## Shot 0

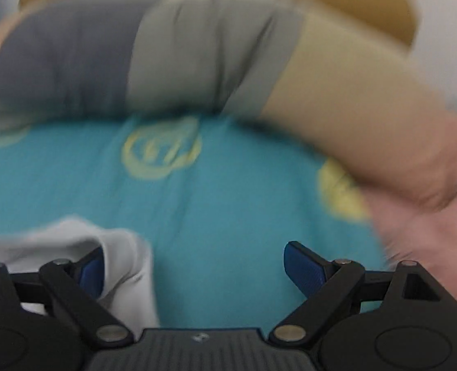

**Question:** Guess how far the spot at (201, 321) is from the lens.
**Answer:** 148 millimeters

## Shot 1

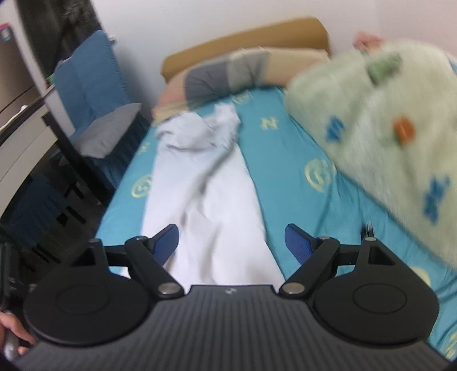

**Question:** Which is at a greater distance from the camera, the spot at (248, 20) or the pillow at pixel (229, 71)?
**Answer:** the spot at (248, 20)

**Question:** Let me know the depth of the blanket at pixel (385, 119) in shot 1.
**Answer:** 248 millimeters

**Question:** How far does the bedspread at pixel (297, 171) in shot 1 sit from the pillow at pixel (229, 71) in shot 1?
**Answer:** 467 millimeters

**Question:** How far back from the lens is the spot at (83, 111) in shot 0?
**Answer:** 264 millimeters

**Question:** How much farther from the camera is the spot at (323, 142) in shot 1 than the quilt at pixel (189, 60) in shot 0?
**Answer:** 132 millimeters

